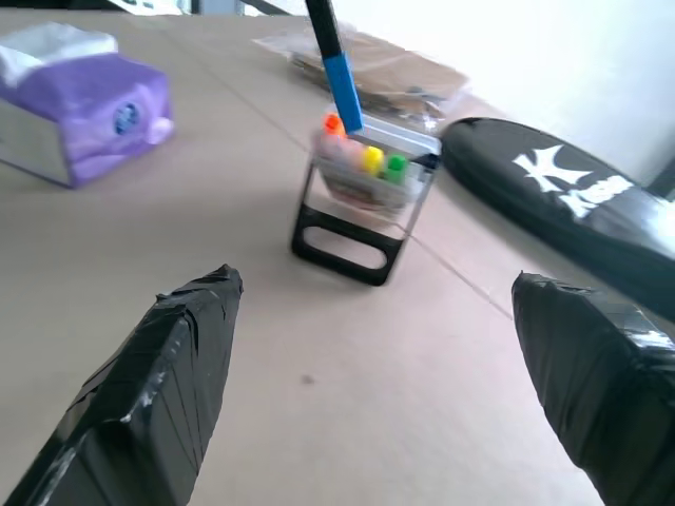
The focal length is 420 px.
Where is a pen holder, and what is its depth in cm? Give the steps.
Position in the image: (366, 210)
Edges: (331, 269), (389, 124)
Apparent size = sqrt((389 - 331)^2 + (269 - 124)^2) = 156 px
Actual size: about 10.3 cm
Distance = focal length * actual size / apparent size = 420 * 10.3 / 156 = 27.7 cm
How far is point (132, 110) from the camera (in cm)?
31.0
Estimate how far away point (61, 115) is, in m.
0.258
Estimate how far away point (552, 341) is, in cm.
8.1
